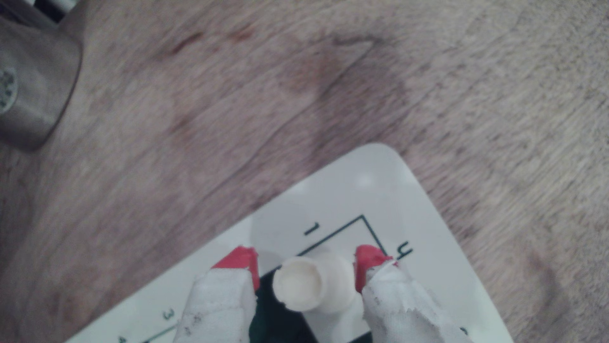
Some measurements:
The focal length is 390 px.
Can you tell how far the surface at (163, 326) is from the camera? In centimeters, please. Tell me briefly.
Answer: Depth: 15.5cm.
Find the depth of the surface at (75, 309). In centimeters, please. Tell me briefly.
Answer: Estimated at 17.5cm.
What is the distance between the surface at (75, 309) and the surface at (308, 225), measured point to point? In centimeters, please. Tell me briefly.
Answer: About 15.6cm apart.
